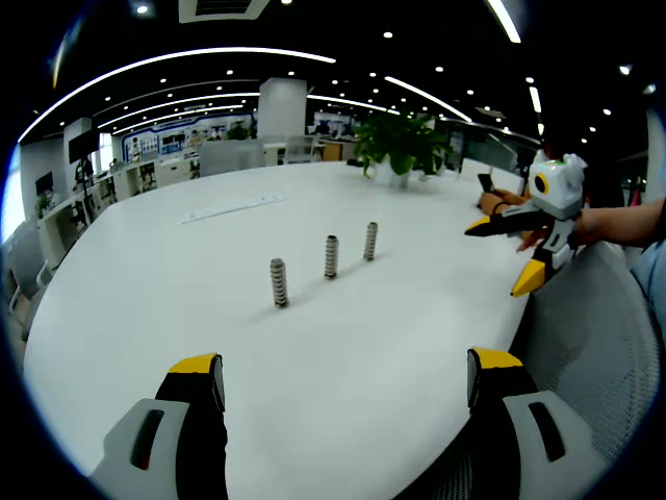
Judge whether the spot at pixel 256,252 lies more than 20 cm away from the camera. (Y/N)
Y

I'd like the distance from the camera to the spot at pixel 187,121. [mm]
4474 mm, roughly.

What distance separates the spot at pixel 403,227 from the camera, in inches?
About 18.2 in from the camera.

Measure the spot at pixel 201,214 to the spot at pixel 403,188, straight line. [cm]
~69.1 cm

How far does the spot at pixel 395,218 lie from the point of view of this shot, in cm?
I'd estimate 50.7 cm.

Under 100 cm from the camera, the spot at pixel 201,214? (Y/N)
Y

